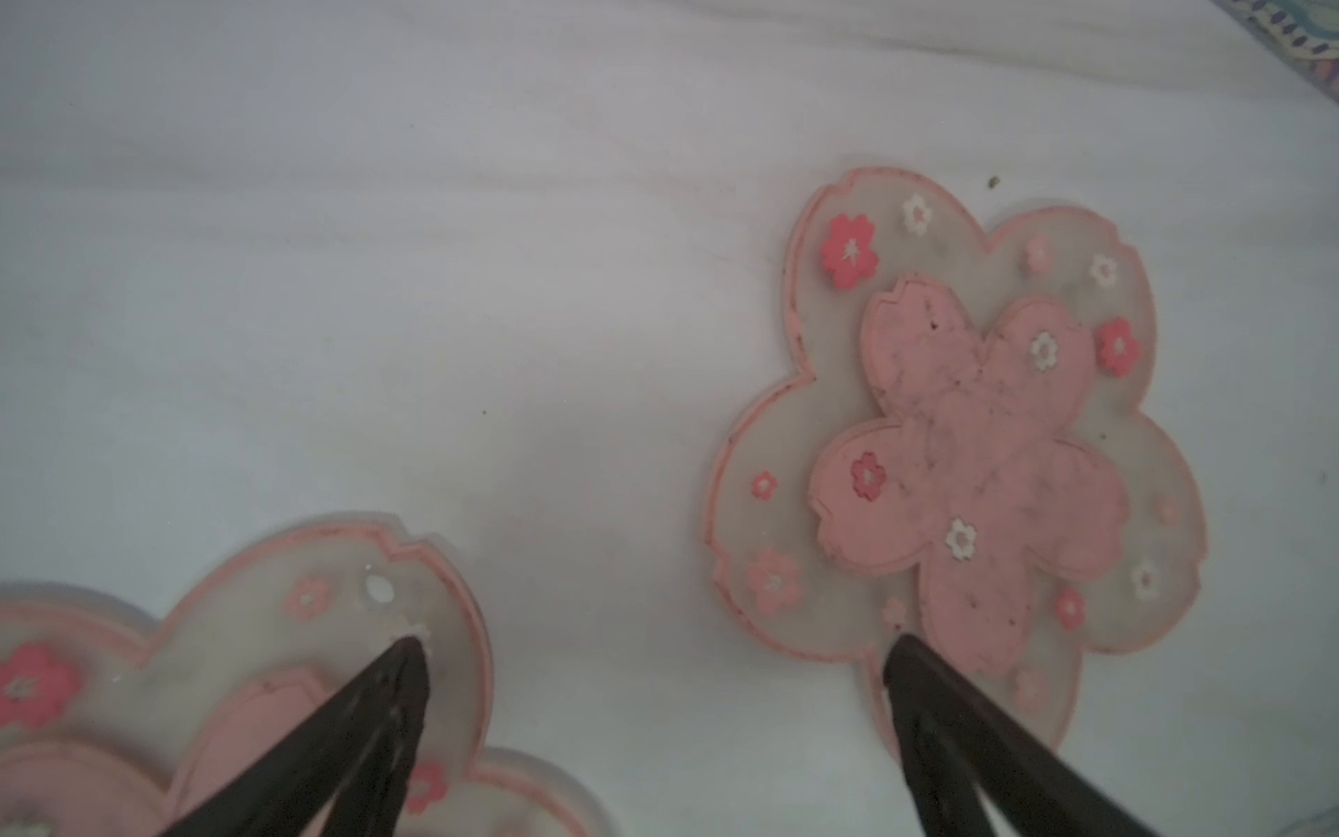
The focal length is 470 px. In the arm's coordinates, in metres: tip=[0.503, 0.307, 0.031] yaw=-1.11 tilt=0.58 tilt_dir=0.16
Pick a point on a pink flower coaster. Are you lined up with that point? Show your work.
Pink flower coaster: pixel (978, 510)
Spot straight below the gripper: (634, 633)
Error right in the picture ≈ 0.093 m
Error up in the picture ≈ 0.024 m
Picture right, in the arm's axes = (cos(yaw), sin(yaw)) = (cos(-1.11), sin(-1.11)) = (0.445, -0.896)
Picture up, in the arm's axes = (-sin(yaw), cos(yaw)) = (0.896, 0.445)
Move = error right × picture right + error up × picture up = 0.093 × (0.445, -0.896) + 0.024 × (0.896, 0.445) = (0.063, -0.073) m
Target = tip + move = (0.503, 0.307) + (0.063, -0.073) = (0.566, 0.234) m
Distance to move = √(0.063² + (-0.073)²) = 0.096 m
Lined up (within 0.02 m)? 0.096 ≥ 0.02, so no
